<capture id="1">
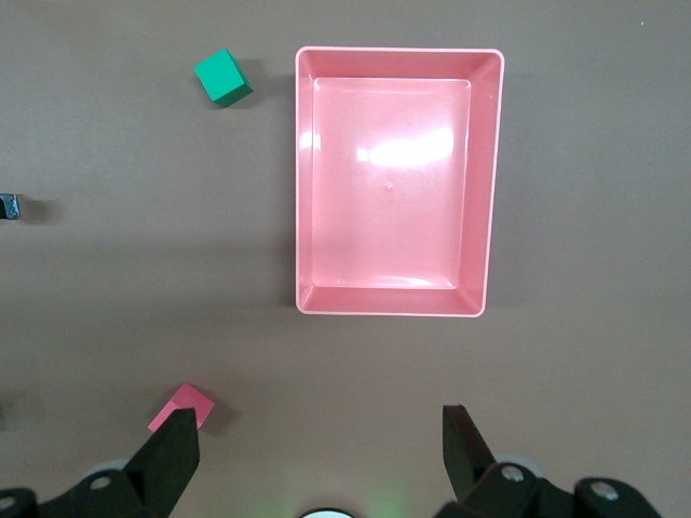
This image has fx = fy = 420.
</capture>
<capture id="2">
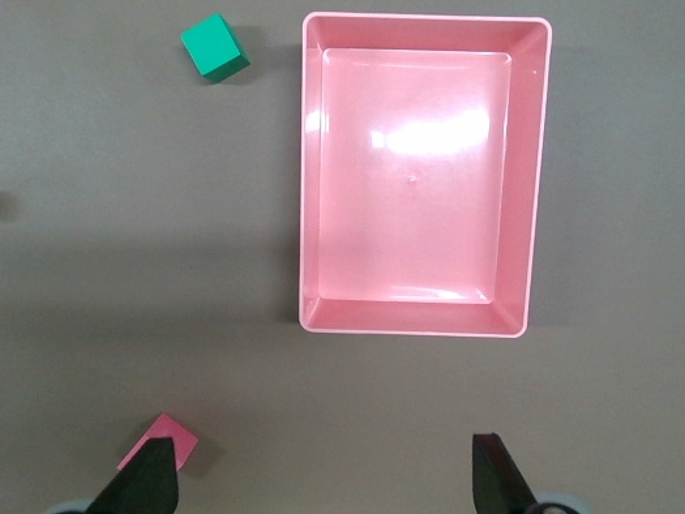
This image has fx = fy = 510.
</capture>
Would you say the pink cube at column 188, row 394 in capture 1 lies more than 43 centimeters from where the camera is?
yes
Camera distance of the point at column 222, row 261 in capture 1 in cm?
around 63.0 centimeters
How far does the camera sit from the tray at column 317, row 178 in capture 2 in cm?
around 59.6 centimeters
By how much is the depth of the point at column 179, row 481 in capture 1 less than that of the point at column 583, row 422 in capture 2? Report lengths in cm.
51.2 centimeters
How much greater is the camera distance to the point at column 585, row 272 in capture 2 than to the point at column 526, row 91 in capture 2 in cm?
around 8.2 centimeters
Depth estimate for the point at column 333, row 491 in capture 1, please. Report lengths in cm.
around 70.2 centimeters
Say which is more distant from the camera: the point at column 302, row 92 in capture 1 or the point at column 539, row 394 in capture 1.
the point at column 539, row 394 in capture 1
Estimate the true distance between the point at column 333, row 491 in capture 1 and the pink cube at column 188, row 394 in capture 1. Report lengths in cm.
around 29.3 centimeters
